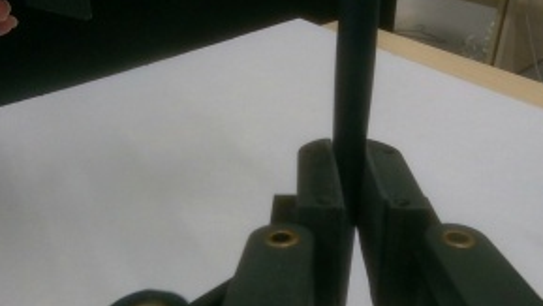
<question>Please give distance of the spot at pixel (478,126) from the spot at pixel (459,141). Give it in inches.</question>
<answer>about 1.3 in</answer>
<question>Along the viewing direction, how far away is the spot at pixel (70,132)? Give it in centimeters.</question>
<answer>about 41.7 cm</answer>
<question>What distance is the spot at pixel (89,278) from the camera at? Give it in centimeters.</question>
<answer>about 27.0 cm</answer>
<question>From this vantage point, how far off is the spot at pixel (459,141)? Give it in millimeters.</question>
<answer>about 340 mm</answer>
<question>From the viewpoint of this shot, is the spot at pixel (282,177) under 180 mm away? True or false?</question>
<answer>false</answer>
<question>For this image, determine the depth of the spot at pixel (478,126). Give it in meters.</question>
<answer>about 0.355 m</answer>
